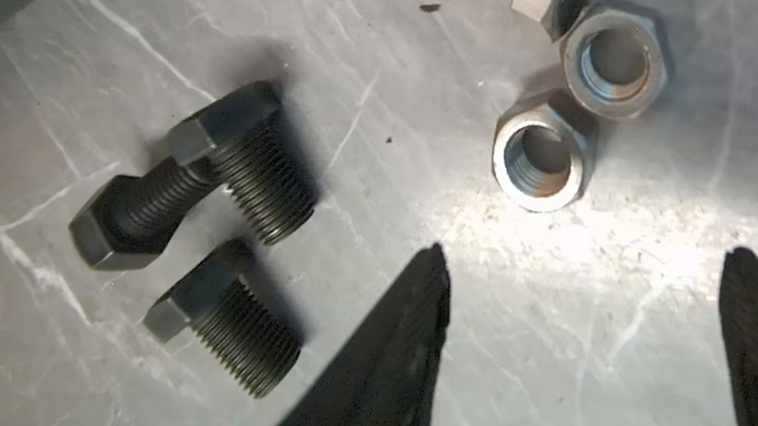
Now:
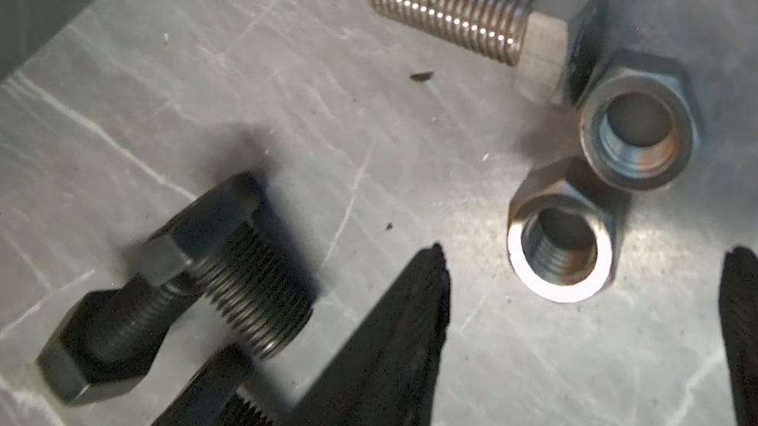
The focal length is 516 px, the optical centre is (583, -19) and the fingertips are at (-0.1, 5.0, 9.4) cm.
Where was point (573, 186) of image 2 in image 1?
[553, 109]
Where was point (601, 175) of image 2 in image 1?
[579, 98]
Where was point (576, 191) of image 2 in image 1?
[555, 113]
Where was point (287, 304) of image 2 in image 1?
[292, 199]
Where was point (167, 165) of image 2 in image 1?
[195, 70]
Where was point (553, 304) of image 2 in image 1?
[528, 217]
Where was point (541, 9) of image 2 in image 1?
out of view
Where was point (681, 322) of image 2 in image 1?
[640, 245]
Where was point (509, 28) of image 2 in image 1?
out of view
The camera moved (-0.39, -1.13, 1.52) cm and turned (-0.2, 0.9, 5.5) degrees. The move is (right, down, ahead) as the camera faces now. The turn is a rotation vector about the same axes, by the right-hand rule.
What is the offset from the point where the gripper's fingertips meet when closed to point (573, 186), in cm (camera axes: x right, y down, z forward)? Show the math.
Match in image 1: (553, 109)
Lens distortion: small
With the camera's turn undone = (553, 109) rotated by (0.2, -0.9, -5.5) degrees = (557, 110)
Parallax in y = 110 − 186 = -76 px
Pixels from centre = 110 − (-19) = 129 px
Depth = (focal length × move down − pixels from centre × move ahead) / parallax = (516 × (-1.13) − 129 × 1.52) / (-76) = (-583.08 − 196.08) / (-76) = -779.16 / (-76) = 10.3 cm
Right of the camera ≈ -0.2 cm
Down from the camera ≈ 3.8 cm
Offset = (right, down, depth) − fingertips = (-0.2, 3.8, 10.3) − (-0.1, 5.0, 9.4) = (-0.1, -1.2, 0.9) cm
Would the fingertips close on that exact spot? maybe
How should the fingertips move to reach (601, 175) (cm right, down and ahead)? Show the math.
Match in image 1: (579, 98)
Lens distortion: small
With the camera's turn undone = (579, 98) rotated by (0.2, -0.9, -5.5) degrees = (582, 96)
Parallax in y = 96 − 175 = -79 px
Pixels from centre = 96 − (-19) = 115 px
Depth = (focal length × move down − pixels from centre × move ahead) / parallax = (516 × (-1.13) − 115 × 1.52) / (-79) = (-583.08 − 174.8) / (-79) = -757.88 / (-79) = 9.6 cm
Right of the camera ≈ 0.3 cm
Down from the camera ≈ 3.4 cm
Offset = (right, down, depth) − fingertips = (0.3, 3.4, 9.6) − (-0.1, 5.0, 9.4) = (0.4, -1.6, 0.2) cm
Would the fingertips close on that exact spot? maybe
